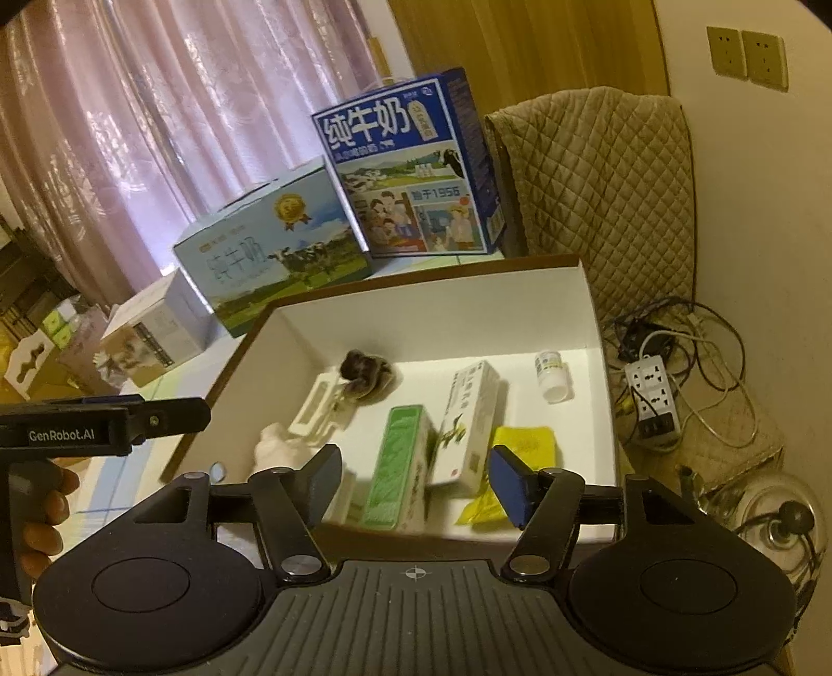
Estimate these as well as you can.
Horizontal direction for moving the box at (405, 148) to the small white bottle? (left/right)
right
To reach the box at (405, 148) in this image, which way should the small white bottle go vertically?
up
